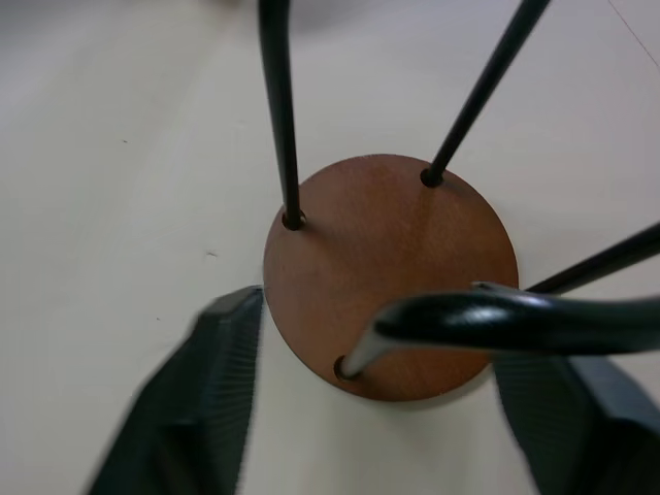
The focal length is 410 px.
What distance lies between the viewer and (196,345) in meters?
0.071

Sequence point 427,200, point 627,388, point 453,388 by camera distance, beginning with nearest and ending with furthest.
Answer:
point 627,388 → point 453,388 → point 427,200

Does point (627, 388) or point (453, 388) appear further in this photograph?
point (453, 388)

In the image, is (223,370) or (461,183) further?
(461,183)

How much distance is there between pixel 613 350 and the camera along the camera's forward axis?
0.147 feet

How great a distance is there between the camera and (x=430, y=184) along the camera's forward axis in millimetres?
180

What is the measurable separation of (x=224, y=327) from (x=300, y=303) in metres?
0.088

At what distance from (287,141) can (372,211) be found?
0.071m

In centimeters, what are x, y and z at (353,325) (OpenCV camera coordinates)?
(1.1, 3.0, 15.9)

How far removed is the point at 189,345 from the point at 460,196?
0.473 ft

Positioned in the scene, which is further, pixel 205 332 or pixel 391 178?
pixel 391 178

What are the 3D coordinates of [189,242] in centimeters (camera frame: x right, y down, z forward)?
(-5.8, -0.2, 17.4)

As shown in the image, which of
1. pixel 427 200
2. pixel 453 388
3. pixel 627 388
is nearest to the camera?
pixel 627 388

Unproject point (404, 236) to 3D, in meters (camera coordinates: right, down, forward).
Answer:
(0.034, -0.005, 0.174)

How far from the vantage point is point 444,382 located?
0.494 ft

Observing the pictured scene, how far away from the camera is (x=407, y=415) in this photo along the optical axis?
152 millimetres

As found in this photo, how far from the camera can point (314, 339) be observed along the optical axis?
0.158m

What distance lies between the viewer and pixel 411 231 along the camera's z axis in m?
0.175

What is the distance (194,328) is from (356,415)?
0.314ft

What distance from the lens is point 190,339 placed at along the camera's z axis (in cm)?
7.3

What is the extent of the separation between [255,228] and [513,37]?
11.7 centimetres

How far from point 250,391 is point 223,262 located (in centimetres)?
9.4

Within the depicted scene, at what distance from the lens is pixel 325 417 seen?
0.150 m
